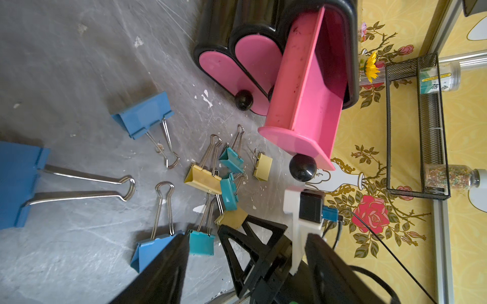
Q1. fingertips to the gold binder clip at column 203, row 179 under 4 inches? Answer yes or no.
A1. No.

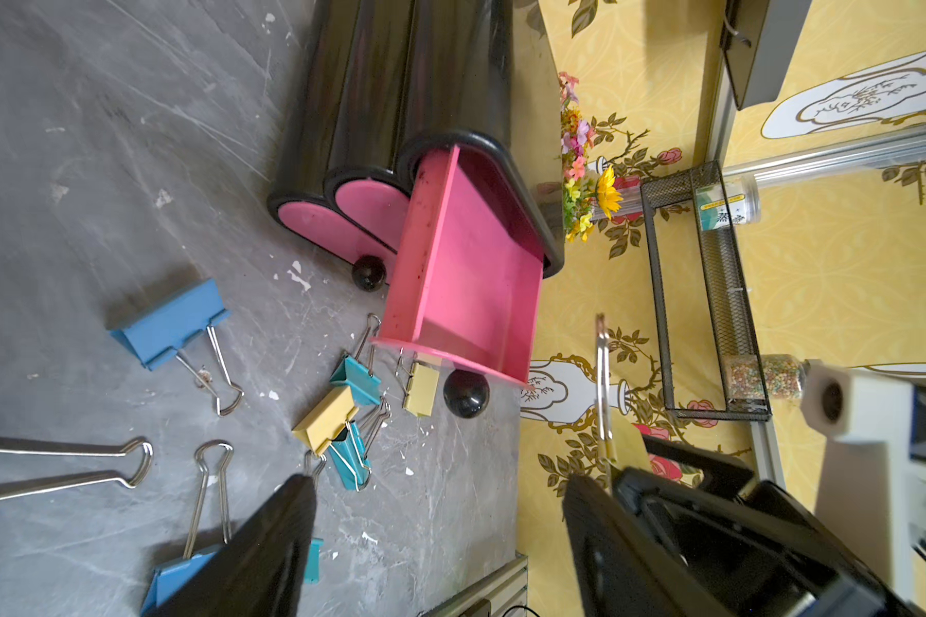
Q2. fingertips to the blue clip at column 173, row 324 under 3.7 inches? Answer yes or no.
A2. No.

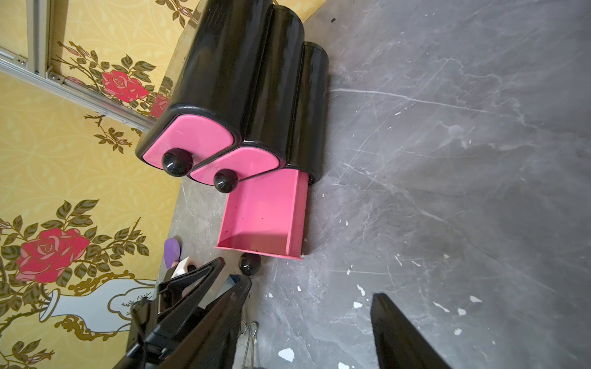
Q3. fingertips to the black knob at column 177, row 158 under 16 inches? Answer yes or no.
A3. Yes.

